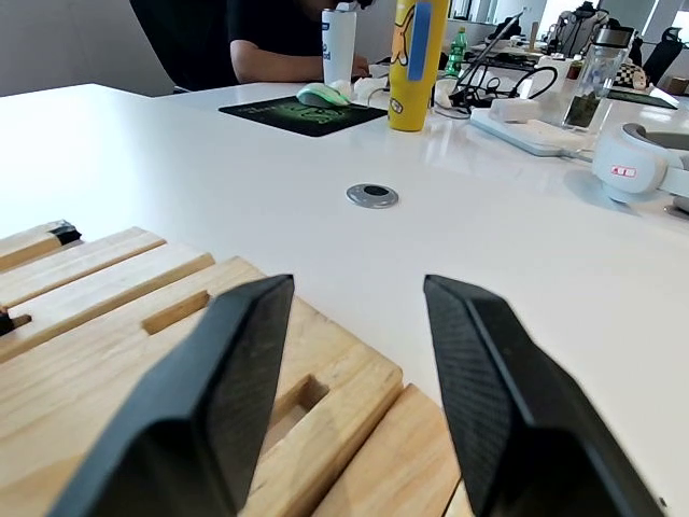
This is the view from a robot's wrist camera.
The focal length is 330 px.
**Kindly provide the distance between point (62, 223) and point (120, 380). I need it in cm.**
19.5 cm

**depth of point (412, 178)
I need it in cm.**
41.5 cm

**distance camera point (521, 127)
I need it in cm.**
56.5 cm

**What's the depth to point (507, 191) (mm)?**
398 mm

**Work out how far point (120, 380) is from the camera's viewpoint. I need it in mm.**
140 mm

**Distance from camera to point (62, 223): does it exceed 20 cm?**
Yes

